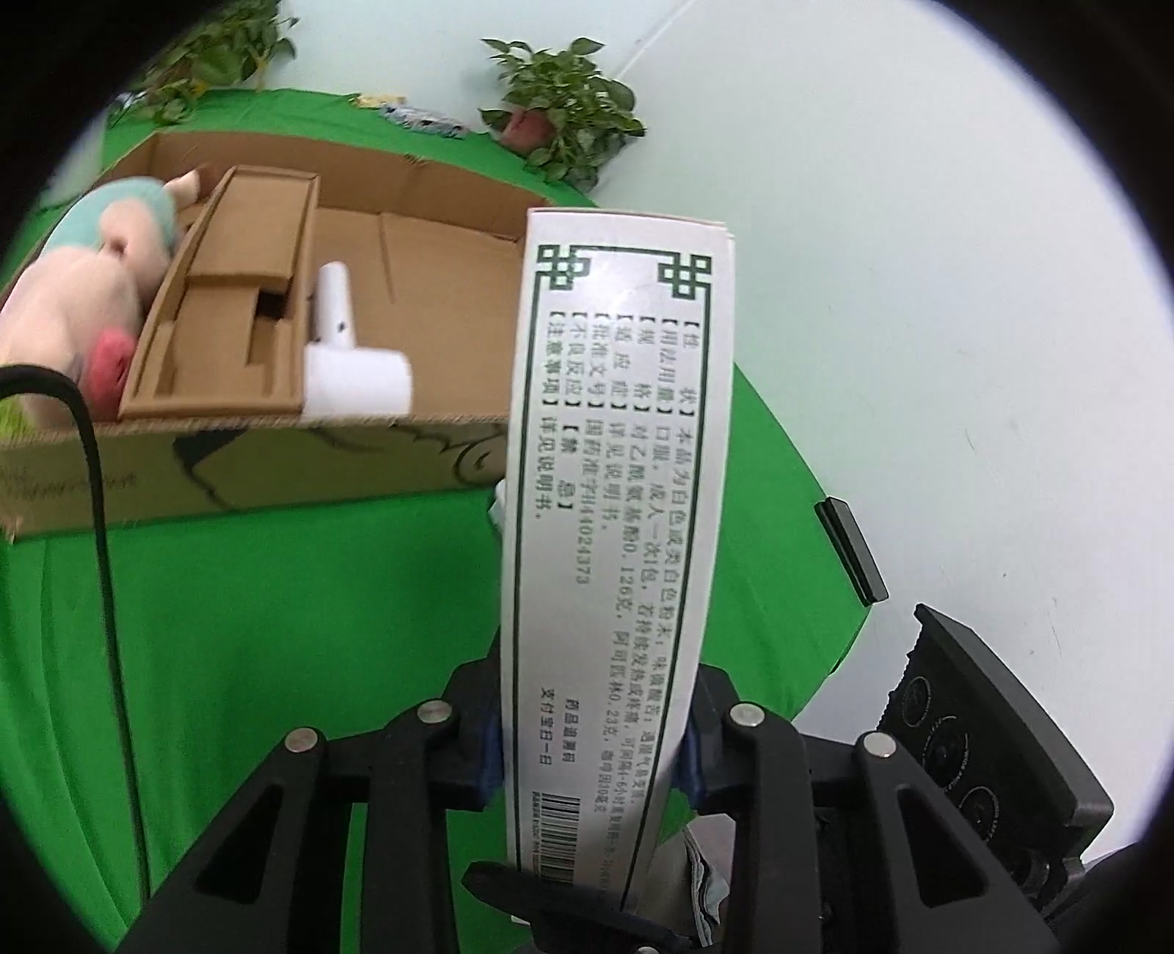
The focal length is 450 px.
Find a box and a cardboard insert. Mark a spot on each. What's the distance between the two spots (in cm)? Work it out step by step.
Box: at (625, 319), depth ≈ 6.6 cm
Cardboard insert: at (221, 343), depth ≈ 15.2 cm
Offset across the image ≈ 19.1 cm
Depth offset = 15.2 - 6.6 = 8.6 cm
Distance = sqrt(offset across the image^2 + depth offset^2) = sqrt(19.1^2 + 8.6^2) = 20.9 cm
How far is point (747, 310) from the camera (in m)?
0.724
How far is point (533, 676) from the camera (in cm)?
7.8
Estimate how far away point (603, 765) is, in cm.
7.9
